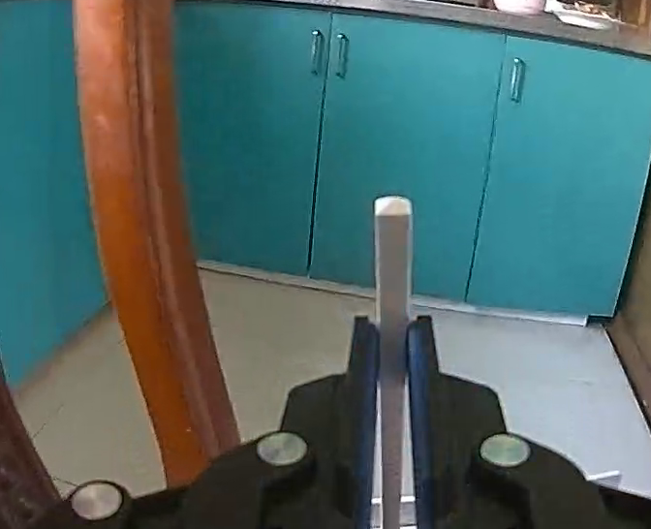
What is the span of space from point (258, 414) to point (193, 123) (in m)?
0.77

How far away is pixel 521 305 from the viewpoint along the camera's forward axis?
1.55m

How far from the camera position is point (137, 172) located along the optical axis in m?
0.23

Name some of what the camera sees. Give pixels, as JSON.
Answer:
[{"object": "white chopstick", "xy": [394, 242]}]

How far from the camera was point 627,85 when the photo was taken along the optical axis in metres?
1.26

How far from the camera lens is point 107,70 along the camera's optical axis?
0.705 feet

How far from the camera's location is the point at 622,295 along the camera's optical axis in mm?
1497

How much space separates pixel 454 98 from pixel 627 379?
2.681ft

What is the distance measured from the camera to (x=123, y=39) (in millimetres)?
211

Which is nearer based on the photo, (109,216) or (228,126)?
(109,216)

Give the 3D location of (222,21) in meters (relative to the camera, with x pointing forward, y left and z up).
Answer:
(1.382, 0.266, 0.591)

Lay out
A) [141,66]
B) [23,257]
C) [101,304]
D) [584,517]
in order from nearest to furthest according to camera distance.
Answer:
[584,517] < [141,66] < [23,257] < [101,304]

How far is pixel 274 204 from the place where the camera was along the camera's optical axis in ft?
5.08

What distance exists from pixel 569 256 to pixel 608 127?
35.2cm

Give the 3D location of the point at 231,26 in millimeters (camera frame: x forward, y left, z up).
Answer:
(1383, 243, 578)

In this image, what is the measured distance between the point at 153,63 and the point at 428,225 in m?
1.32

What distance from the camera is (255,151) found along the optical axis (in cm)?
150.0

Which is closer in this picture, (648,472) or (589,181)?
(648,472)
